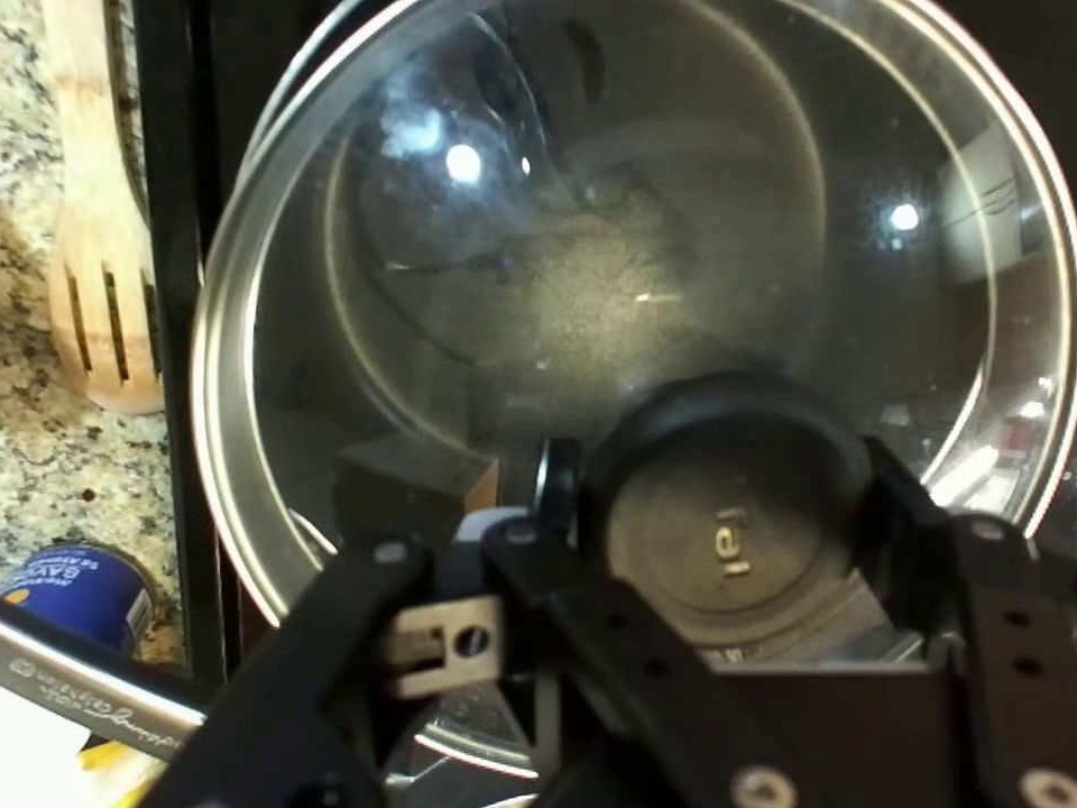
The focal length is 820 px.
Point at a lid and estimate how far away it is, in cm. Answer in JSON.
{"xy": [590, 200], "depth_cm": 20.8}
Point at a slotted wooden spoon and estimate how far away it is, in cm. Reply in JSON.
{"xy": [102, 271], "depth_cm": 34.0}
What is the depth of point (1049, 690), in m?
0.083
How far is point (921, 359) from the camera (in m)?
0.216
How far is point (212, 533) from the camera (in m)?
0.342
